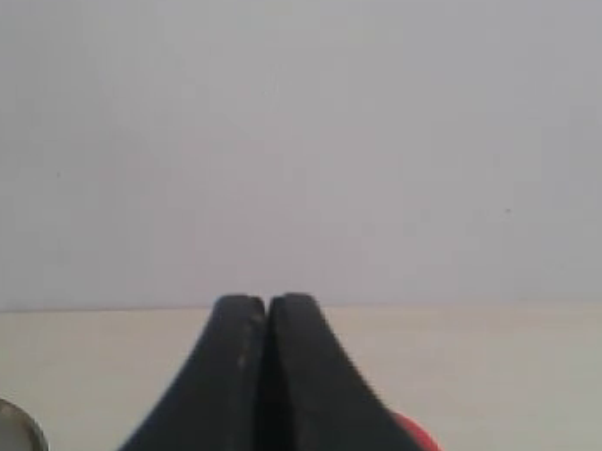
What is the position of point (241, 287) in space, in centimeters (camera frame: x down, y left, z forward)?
(5.1, 5.0, 71.9)

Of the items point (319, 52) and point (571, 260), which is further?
point (571, 260)

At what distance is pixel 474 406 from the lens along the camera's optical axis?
58.1 centimetres

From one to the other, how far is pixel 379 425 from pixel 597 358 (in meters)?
0.583

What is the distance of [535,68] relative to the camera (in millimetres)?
628

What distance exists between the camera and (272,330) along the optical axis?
4.13 inches

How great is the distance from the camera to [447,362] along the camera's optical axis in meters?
0.634

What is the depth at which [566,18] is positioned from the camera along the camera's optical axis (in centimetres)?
61.2

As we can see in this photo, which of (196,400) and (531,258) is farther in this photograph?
(531,258)

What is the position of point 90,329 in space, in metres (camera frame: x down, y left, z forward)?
(0.084, 0.171, 0.704)

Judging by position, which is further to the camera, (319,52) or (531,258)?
(531,258)

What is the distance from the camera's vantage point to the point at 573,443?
542 mm

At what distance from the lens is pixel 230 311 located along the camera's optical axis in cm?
11.1

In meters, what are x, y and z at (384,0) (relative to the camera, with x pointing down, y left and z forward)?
(-0.164, -0.062, 0.614)

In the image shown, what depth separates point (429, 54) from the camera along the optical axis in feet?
2.062

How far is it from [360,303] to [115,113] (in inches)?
9.97

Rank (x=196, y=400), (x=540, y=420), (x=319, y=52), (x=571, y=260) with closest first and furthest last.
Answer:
(x=196, y=400) < (x=540, y=420) < (x=319, y=52) < (x=571, y=260)

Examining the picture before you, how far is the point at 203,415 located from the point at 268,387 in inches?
0.66

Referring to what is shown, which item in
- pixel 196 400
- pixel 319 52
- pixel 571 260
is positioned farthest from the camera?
pixel 571 260

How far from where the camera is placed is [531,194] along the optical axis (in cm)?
66.8

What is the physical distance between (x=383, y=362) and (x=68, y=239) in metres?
0.277

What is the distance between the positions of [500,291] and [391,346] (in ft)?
0.358

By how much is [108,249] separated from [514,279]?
33.1 centimetres
